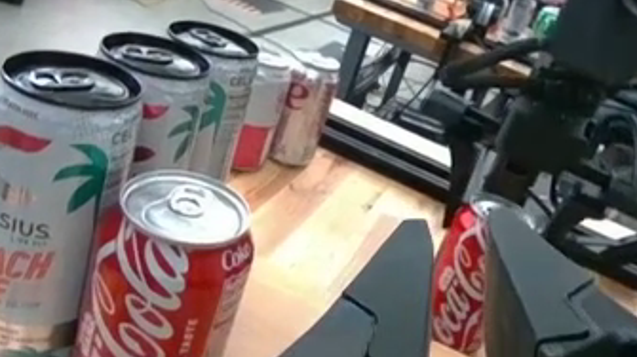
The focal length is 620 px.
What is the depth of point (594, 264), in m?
0.74
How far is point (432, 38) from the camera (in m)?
1.79
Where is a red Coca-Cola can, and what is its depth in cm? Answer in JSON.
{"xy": [457, 335], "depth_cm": 43.7}
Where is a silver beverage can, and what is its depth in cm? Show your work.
Location: (229, 50)
Opposite edges: (210, 24), (232, 158)
Size in the image = sqrt((232 - 210)^2 + (158 - 24)^2) = 136 px
Actual size ≈ 8.4 cm
Distance = focal length * actual size / size in the image = 620 * 8.4 / 136 = 38.3 cm
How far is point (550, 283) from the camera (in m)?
0.08
